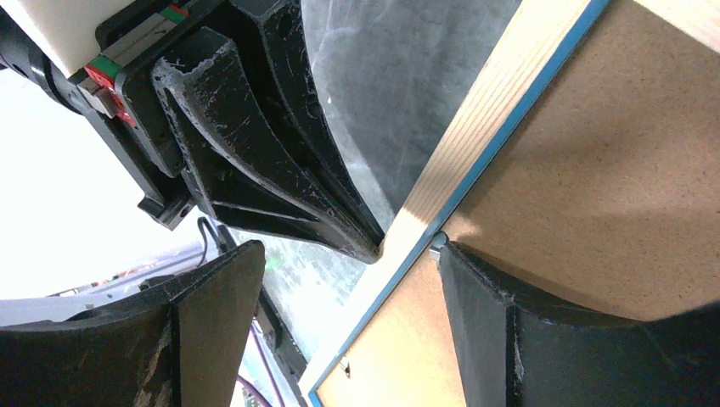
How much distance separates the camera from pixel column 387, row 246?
The camera is 0.173 m from pixel column 387, row 246.
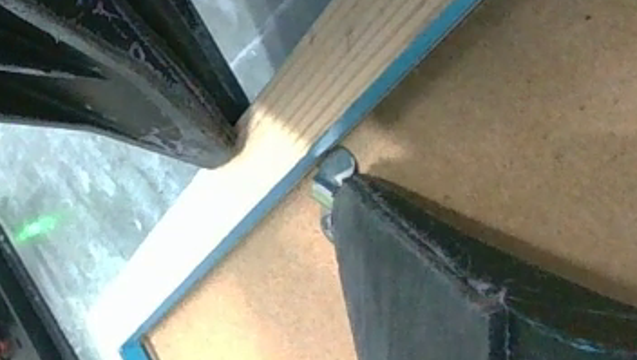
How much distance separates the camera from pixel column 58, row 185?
The camera is 0.294 m from pixel column 58, row 185.
